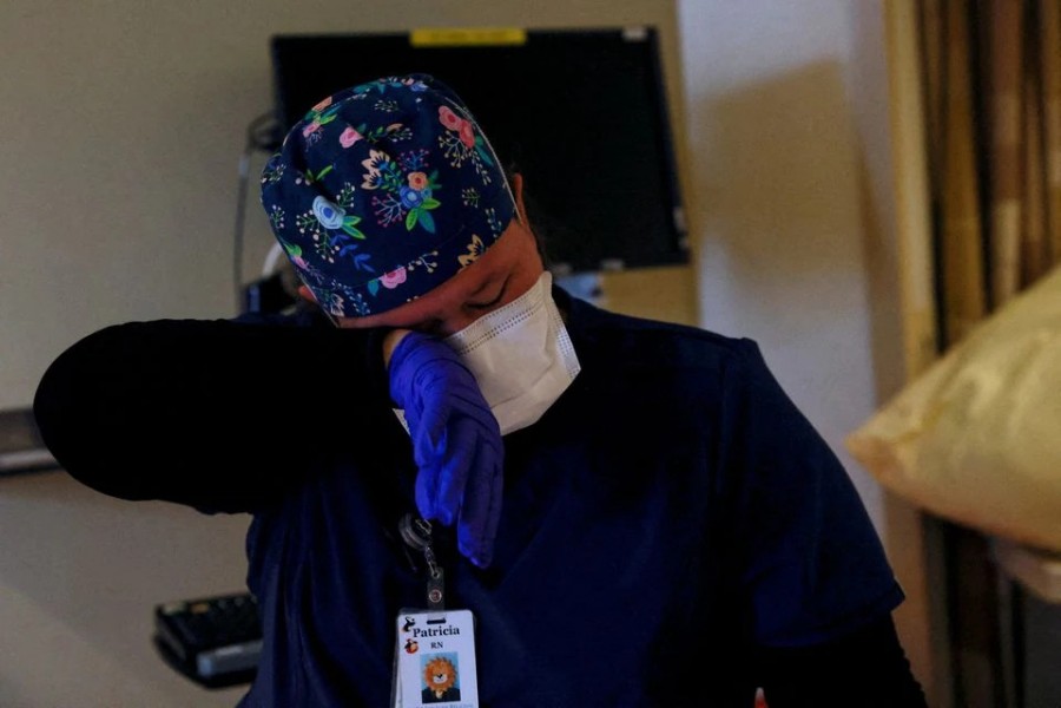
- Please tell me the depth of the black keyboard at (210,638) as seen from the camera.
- 164.3 centimetres
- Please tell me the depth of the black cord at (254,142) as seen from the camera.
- 191.0 centimetres
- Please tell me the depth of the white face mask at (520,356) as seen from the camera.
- 125.1 centimetres
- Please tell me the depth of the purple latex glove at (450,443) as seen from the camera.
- 112.1 centimetres
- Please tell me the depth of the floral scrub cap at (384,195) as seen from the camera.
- 119.3 centimetres
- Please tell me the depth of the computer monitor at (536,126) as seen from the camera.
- 191.5 centimetres
